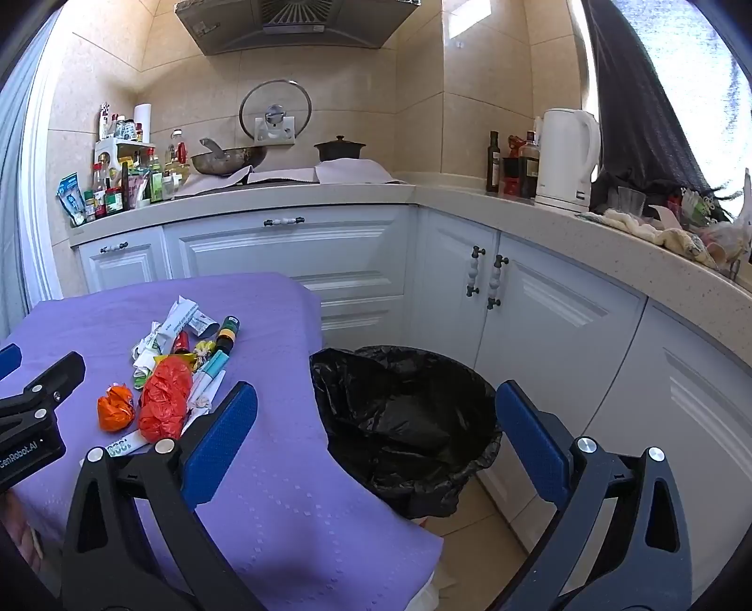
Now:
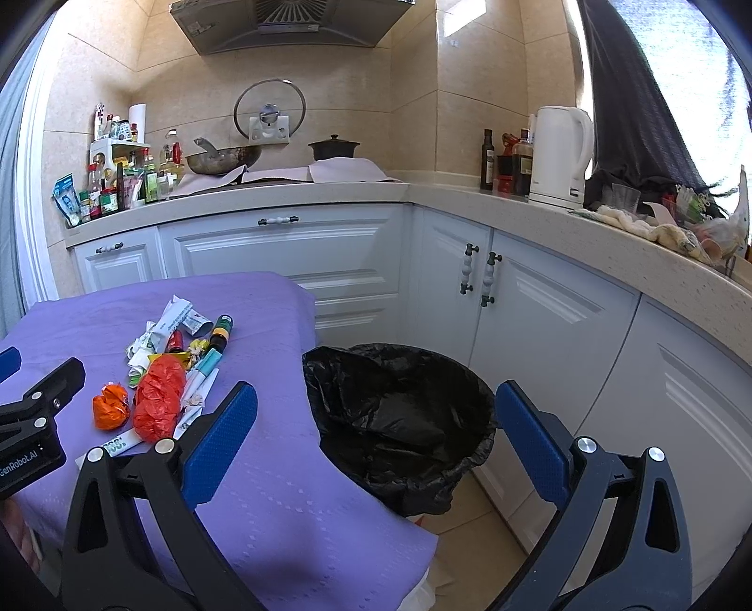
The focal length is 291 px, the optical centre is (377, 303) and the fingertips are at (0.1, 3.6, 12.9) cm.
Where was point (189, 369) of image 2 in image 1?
[195, 370]
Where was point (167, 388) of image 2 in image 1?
[173, 391]
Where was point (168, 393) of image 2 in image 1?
[174, 395]
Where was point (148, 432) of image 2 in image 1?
[154, 434]
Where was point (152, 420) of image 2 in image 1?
[158, 423]
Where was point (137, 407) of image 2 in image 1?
[143, 409]
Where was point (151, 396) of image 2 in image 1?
[157, 398]
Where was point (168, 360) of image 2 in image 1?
[174, 361]
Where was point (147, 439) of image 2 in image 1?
[153, 441]
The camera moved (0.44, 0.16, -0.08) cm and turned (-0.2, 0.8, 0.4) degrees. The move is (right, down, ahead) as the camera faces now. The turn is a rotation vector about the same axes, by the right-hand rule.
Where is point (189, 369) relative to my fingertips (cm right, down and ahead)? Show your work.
Same point in image 1: (195, 370)
Lens distortion: too large to triangulate
Depth ≈ 26.7 cm
Right of the camera ≈ -20.8 cm
Down from the camera ≈ 7.3 cm
From the fingertips = (right, down, depth) - fingertips = (-20.8, 7.3, 26.7) - (0.1, 3.6, 12.9) = (-20.9, 3.7, 13.8) cm
Is that point where the fingertips would close? no
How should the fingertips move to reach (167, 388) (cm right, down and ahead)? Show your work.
Same point in image 1: (173, 391)
Lens distortion: too large to triangulate
Depth ≈ 19.8 cm
Right of the camera ≈ -18.5 cm
Down from the camera ≈ 7.5 cm
From the fingertips = (right, down, depth) - fingertips = (-18.5, 7.5, 19.8) - (0.1, 3.6, 12.9) = (-18.6, 3.9, 6.9) cm
Is that point where the fingertips would close? no
